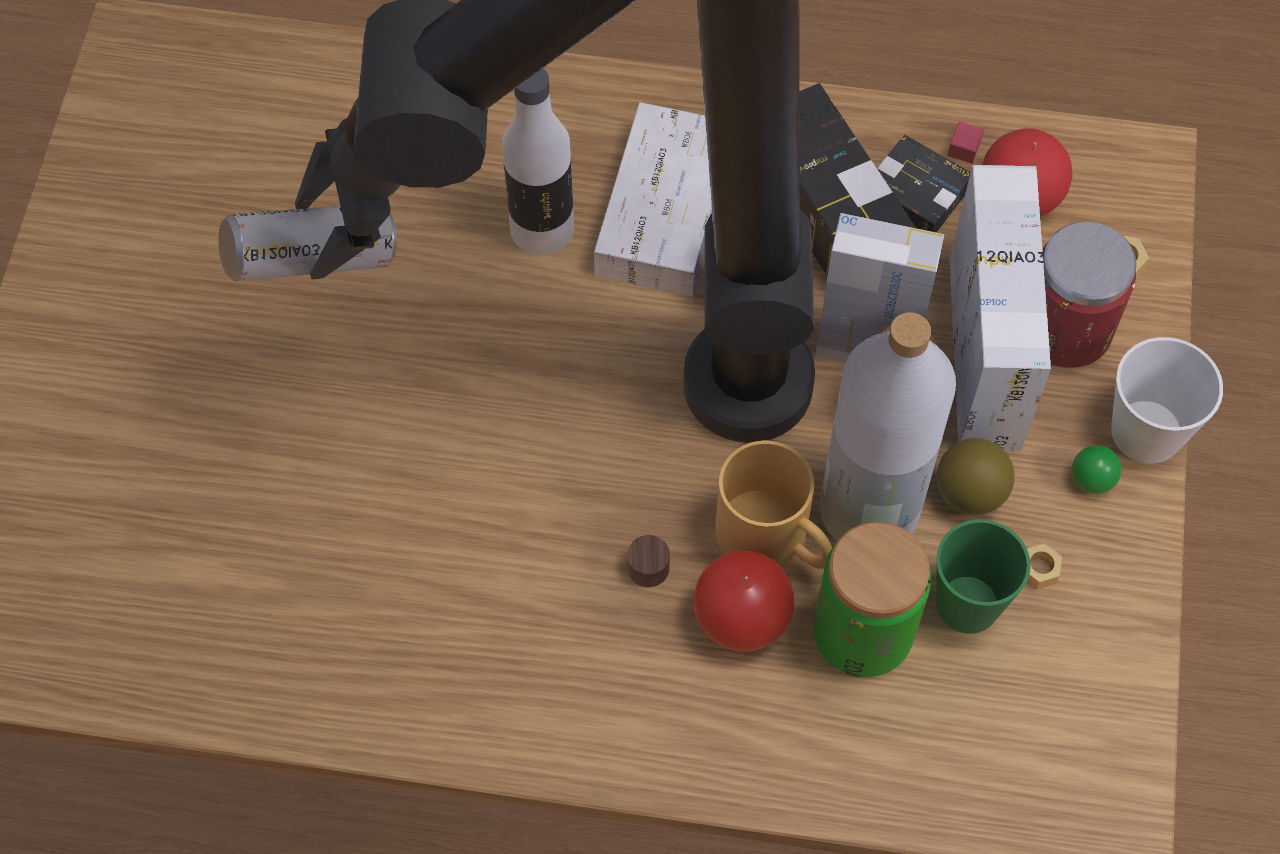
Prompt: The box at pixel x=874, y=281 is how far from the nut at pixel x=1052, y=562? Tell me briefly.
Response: I'd say 0.29 metres.

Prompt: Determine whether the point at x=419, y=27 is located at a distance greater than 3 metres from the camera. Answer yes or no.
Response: no

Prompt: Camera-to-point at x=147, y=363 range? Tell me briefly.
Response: About 1.90 metres from the camera.

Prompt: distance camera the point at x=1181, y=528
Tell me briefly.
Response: Around 1.82 metres.

